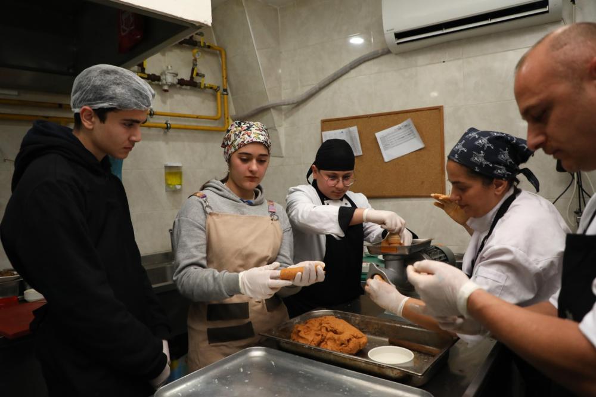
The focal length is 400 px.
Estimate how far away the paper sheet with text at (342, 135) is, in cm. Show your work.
Endpoints: (322, 141), (360, 141)
True size: about 35.8 cm
Apparent size = 360 - 322 = 38 px
Distance from the camera = focal length * true size / apparent size = 400 * 35.8 / 38 = 376.8 cm
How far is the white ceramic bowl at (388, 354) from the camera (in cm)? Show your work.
Endpoints: (367, 355), (414, 355)
True size: about 17.2 cm
Apparent size = 414 - 367 = 47 px
Distance from the camera = focal length * true size / apparent size = 400 * 17.2 / 47 = 146.4 cm
